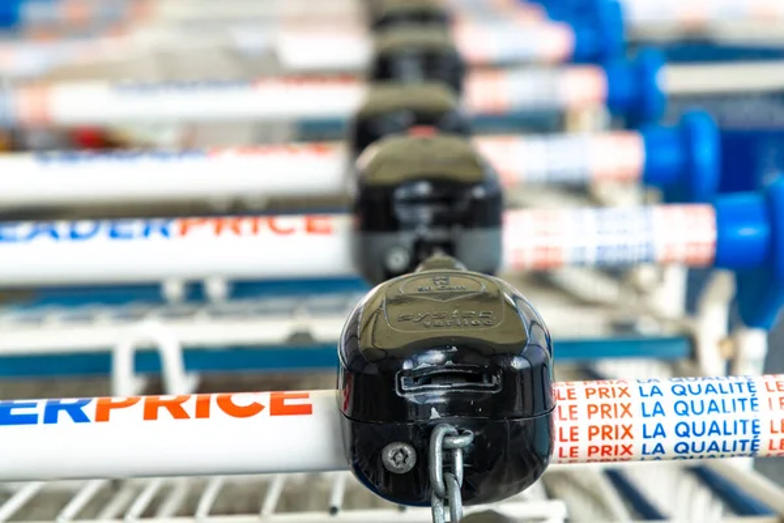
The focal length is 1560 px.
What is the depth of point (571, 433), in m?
0.521
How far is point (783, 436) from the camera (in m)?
0.527
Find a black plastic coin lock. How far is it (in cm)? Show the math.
Position in the image: (446, 382)
Endpoints: (414, 272), (482, 502)
Span in pixels = sqrt((482 - 414)^2 + (502 - 272)^2) = 240 px
True span ≈ 7.5 cm
Depth = focal length * true span / span in pixels = 1560 * 7.5 / 240 = 48.8 cm
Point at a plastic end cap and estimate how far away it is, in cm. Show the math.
Position in the image: (698, 160)
Endpoints: (693, 202), (703, 111)
Span in pixels = sqrt((703 - 693)^2 + (202 - 111)^2) = 92 px
True span ≈ 4.6 cm
Depth = focal length * true span / span in pixels = 1560 * 4.6 / 92 = 78.0 cm
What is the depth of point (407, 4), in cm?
105.2
